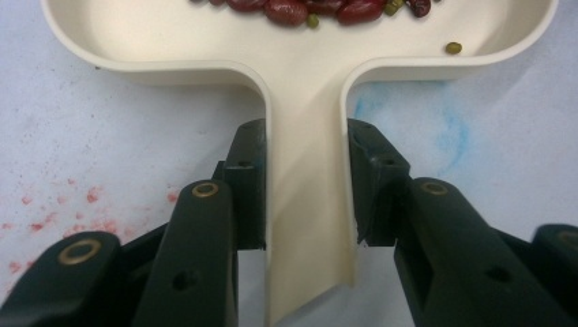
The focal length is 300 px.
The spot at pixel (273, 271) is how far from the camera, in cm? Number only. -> 9.1
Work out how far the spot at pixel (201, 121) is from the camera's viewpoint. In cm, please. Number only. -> 12.0
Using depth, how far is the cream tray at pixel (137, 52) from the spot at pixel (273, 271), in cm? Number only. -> 9.2
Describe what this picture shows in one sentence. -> A black two-fingered gripper holds the handle of a cream scoop-like tray containing red and green beans, above a whitish surface with red and blue stains.
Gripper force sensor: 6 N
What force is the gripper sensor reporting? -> 6 N
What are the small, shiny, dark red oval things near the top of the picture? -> They look like red kidney beans.
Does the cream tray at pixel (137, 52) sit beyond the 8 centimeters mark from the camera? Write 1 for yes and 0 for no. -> 1
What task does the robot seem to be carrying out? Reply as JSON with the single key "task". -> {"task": "holding a scoop-like container with beans in it"}
